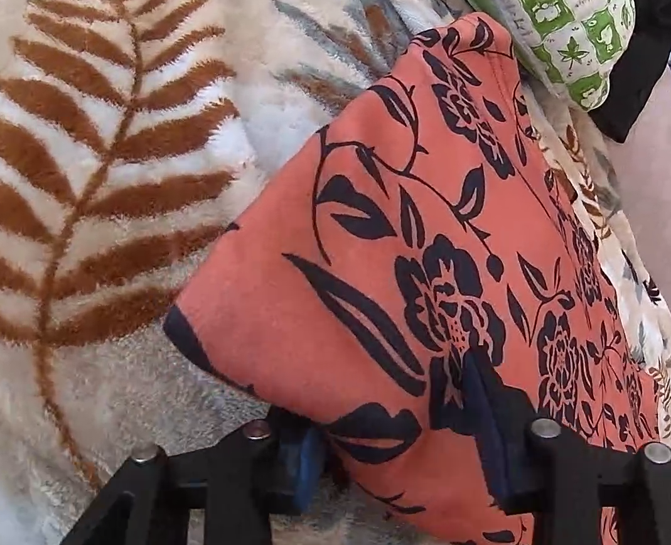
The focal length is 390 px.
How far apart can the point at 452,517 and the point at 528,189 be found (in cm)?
17.0

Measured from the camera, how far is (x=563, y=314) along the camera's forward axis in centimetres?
19.0

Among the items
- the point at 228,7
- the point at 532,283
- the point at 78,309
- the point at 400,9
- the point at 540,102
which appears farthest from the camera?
the point at 540,102

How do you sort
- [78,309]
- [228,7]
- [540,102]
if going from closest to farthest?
1. [78,309]
2. [228,7]
3. [540,102]

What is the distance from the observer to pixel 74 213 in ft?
0.291

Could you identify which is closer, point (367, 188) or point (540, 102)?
point (367, 188)

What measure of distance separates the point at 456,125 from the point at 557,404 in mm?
152

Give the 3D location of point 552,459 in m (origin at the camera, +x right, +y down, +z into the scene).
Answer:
(0.043, 0.040, 0.064)

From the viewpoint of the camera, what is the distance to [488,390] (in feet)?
0.305

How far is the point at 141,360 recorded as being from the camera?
93 millimetres

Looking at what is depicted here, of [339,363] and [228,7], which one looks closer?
[339,363]

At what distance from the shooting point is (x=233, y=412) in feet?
0.343

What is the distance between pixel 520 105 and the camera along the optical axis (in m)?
0.231

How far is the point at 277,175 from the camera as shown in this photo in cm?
9.8

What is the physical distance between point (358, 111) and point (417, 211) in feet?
0.136

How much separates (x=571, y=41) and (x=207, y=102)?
29.9 cm

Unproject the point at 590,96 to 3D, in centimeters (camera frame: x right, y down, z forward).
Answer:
(22.8, -16.3, 26.9)

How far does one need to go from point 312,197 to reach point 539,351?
0.136 meters

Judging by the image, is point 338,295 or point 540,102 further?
point 540,102

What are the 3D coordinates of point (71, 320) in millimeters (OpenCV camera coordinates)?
(-70, 13, 83)

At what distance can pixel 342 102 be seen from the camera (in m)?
0.165

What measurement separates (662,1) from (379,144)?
1.627 ft

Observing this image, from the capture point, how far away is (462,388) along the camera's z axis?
0.107m
